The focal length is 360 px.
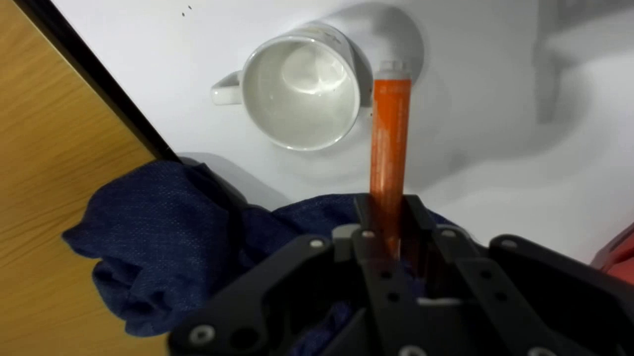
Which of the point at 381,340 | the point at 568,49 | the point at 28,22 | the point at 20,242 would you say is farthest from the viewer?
the point at 20,242

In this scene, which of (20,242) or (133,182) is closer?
(133,182)

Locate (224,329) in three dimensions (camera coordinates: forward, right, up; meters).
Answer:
(0.084, -0.022, -0.035)

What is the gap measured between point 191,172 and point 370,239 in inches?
13.44

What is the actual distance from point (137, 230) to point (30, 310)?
0.547 meters

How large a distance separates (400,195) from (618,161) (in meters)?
0.334

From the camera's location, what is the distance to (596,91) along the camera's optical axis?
33.0 centimetres

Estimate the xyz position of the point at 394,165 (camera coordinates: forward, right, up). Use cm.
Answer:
(15.2, 3.1, 0.6)

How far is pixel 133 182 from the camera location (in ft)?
1.355

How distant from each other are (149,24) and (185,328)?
0.354 metres

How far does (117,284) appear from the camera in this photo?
21.53 inches

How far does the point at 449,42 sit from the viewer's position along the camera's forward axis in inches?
12.70

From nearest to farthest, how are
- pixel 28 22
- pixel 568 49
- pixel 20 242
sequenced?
1. pixel 568 49
2. pixel 28 22
3. pixel 20 242

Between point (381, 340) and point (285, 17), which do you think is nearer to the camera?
point (381, 340)

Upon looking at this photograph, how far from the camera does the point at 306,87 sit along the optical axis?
0.355m

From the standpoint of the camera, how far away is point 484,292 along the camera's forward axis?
0.091 meters

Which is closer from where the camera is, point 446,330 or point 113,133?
point 446,330

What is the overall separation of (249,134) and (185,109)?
2.98 inches

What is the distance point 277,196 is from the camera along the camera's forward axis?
1.499ft

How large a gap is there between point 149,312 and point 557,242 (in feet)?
1.756

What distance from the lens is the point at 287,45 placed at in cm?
31.8

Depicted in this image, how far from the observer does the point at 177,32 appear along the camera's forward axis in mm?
354

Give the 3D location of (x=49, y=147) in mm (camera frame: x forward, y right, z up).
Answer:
(465, -346, 42)
